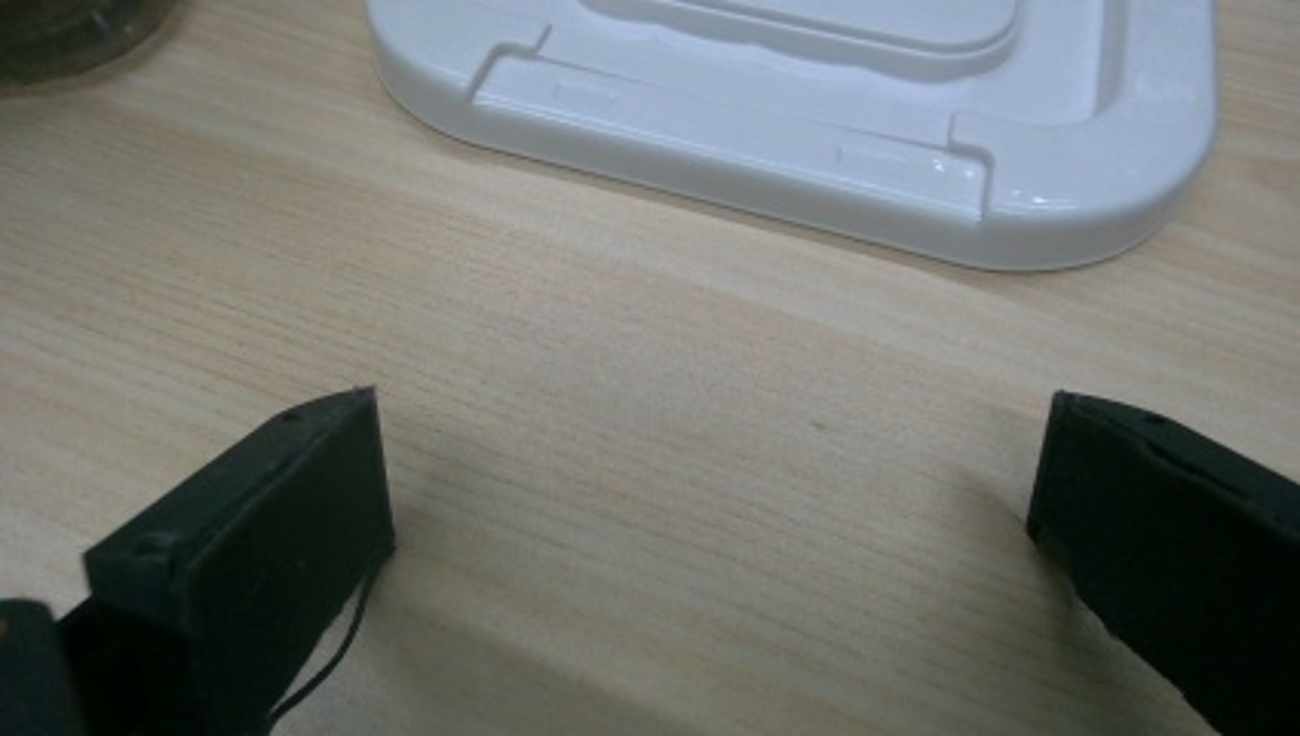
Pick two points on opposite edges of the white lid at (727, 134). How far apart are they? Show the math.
Actual size: about 13.8 cm
Edges: (452, 134), (1212, 134)
Size in the image = 1212 - 452 = 760 px
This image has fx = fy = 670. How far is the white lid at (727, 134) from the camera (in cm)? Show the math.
Distance = focal length * actual size / size in the image = 670 * 13.8 / 760 = 12.2 cm
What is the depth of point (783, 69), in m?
0.13
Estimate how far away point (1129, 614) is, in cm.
7.0
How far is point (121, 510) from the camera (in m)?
0.10
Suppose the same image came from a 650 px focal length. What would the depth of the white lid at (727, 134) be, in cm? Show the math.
Distance = focal length * actual size / size in the image = 650 * 13.8 / 760 = 11.8 cm
